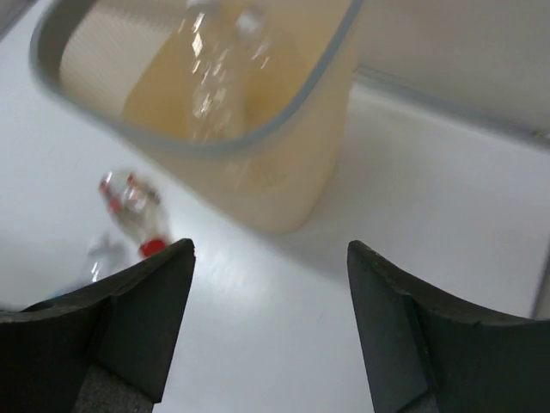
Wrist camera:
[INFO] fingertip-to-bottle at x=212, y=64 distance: 30.2 centimeters.
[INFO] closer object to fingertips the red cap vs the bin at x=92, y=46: The bin.
